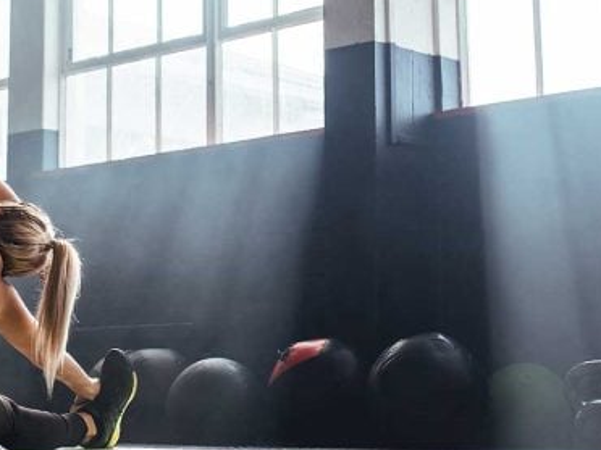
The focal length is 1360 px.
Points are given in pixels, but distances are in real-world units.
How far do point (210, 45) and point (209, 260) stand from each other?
1143 mm

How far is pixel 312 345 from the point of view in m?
5.61

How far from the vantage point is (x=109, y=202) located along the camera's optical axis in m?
7.24

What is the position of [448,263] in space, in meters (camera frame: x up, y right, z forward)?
(-0.17, 0.65, 6.05)

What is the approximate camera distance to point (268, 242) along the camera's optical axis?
648 cm

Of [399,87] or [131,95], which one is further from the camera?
[131,95]

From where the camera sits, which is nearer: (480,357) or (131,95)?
(480,357)

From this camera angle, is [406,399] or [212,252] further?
[212,252]

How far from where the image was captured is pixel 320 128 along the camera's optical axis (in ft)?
21.1

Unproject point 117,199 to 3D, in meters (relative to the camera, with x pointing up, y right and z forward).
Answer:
(0.14, -0.98, 7.21)

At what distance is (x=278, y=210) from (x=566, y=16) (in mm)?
1577

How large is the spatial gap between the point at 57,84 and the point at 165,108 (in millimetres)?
858

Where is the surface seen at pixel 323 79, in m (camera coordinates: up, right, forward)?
(0.68, 0.11, 6.39)

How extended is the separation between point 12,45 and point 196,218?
1867 millimetres

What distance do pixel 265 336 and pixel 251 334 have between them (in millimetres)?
92

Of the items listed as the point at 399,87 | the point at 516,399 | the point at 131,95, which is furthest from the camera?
the point at 131,95

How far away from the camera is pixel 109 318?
23.4 ft

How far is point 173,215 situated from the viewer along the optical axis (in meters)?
6.94

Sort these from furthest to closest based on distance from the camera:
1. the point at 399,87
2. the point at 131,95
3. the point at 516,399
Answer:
the point at 131,95
the point at 399,87
the point at 516,399

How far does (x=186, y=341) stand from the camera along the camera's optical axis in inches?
263

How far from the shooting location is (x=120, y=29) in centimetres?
755

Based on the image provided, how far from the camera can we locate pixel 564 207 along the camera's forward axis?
5.75 m

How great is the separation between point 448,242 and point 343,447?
108 centimetres
